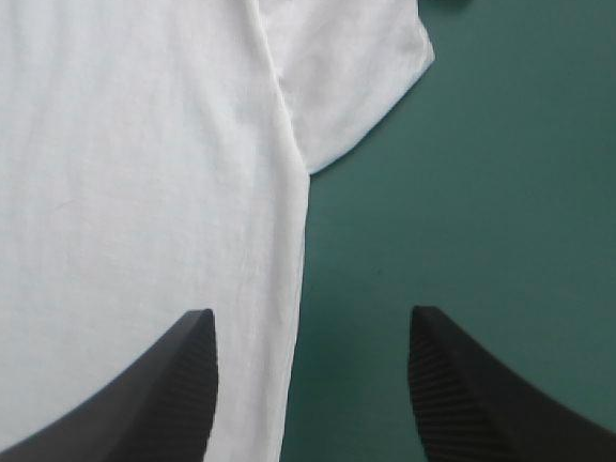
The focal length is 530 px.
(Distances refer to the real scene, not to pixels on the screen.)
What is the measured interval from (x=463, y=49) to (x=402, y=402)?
20.0 centimetres

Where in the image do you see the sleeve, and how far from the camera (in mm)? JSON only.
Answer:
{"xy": [362, 72], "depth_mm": 300}

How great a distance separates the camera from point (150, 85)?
11.49 inches

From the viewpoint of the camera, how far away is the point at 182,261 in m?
0.27

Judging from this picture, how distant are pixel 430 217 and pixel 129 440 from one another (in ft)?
0.79

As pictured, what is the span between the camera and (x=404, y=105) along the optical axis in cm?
30.0

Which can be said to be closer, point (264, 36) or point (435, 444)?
point (435, 444)

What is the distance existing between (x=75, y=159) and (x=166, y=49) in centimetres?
7.9

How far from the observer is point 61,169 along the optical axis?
282 mm

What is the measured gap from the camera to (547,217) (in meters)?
0.29

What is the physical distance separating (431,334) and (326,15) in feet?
0.81

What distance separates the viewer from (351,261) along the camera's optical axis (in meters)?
0.29

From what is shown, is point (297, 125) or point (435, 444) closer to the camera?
point (435, 444)

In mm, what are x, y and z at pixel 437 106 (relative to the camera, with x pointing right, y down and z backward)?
(74, -71, -301)

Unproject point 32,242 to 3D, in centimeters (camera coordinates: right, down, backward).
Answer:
(-14.4, 0.6, -27.8)

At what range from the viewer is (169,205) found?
0.908ft

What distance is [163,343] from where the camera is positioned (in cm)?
10.1
